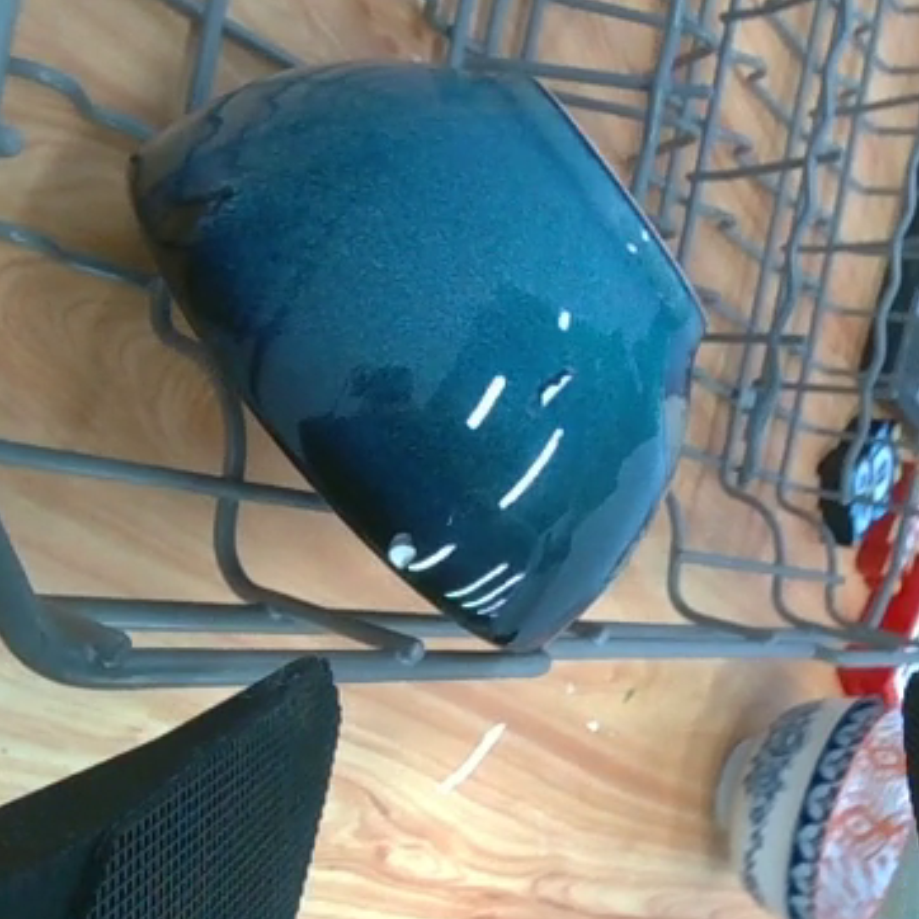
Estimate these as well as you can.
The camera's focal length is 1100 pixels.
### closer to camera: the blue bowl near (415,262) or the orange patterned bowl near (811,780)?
The blue bowl.

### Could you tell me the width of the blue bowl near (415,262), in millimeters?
About 73 millimeters.

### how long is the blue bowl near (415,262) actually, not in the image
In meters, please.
About 0.102 meters.

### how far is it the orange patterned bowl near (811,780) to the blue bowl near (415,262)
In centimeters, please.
About 36.1 centimeters.

